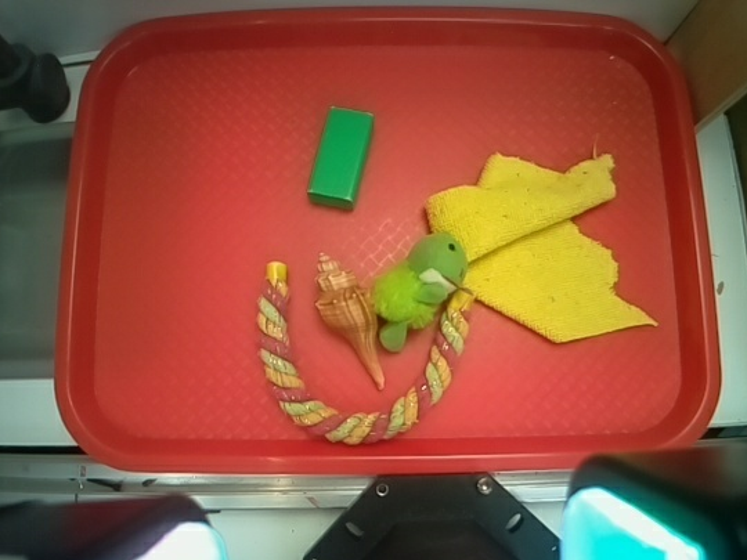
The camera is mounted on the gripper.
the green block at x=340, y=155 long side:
0.068 m
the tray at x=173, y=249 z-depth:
0.293 m
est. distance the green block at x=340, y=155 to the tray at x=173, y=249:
0.125 m
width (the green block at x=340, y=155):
0.031 m
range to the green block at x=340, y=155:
0.292 m
